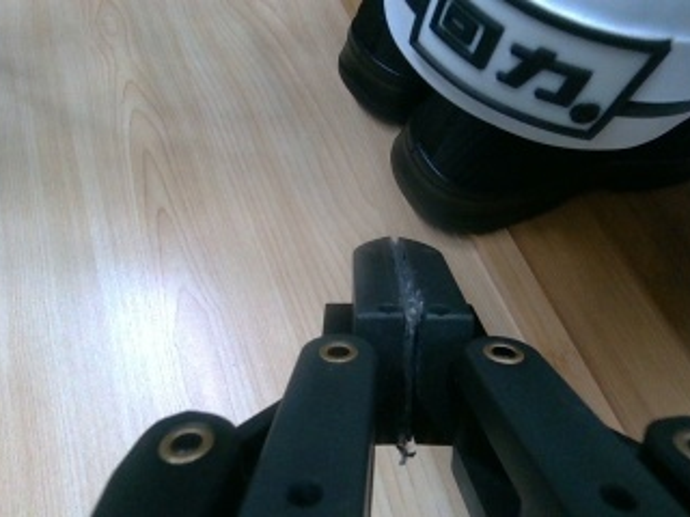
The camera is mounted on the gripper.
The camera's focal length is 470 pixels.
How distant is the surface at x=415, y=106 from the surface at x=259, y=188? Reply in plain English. About 4.5 inches.
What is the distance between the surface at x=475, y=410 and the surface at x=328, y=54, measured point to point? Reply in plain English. Just about 13.4 inches.
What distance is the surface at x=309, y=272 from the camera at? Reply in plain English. The depth is 11.3 inches.
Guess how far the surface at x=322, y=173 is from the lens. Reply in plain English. The depth is 12.4 inches.
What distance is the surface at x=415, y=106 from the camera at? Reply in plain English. About 11.8 inches from the camera.
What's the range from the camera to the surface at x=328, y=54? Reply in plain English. Estimated at 14.1 inches.
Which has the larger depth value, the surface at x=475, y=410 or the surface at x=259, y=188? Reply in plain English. I think the surface at x=259, y=188.
